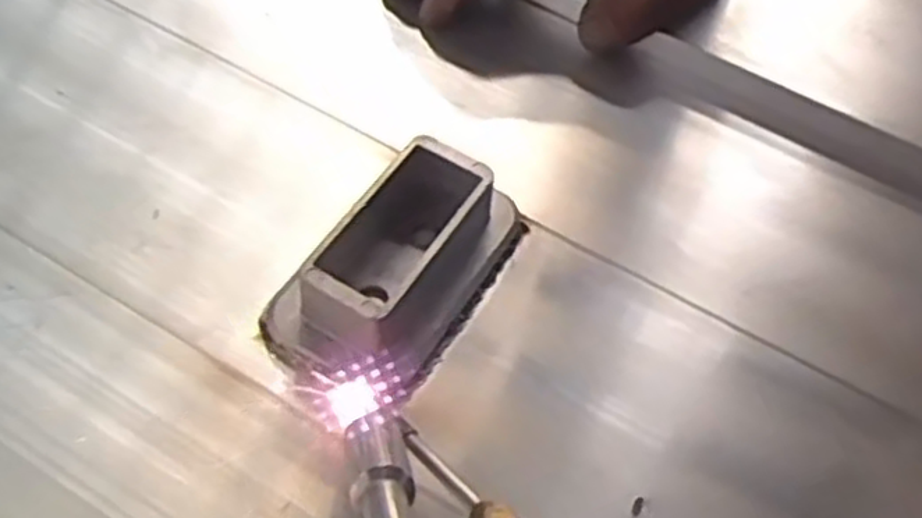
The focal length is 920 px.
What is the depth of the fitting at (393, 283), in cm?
32.1
